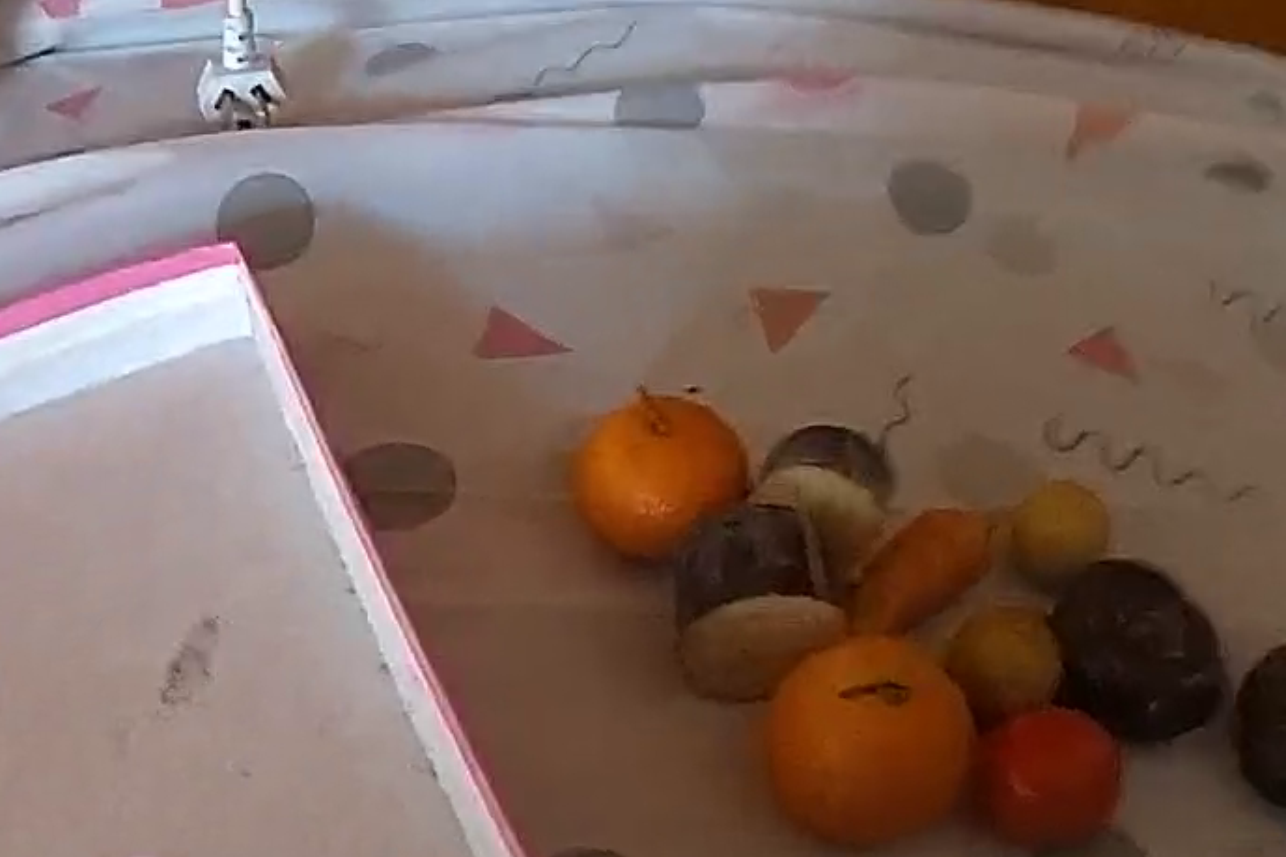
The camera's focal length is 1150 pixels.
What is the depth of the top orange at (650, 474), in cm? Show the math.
Actual span ≈ 3.8 cm
Edge pixels: (588, 524), (723, 417)
Span in the image = √((723 − 588)² + (524 − 417)²) = 172 px
Depth = focal length × actual span ÷ span in the image = 1150 × 3.8 ÷ 172 = 25.4 cm
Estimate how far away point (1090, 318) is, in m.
0.36
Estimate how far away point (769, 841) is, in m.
0.22
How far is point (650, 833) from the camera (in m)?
0.22
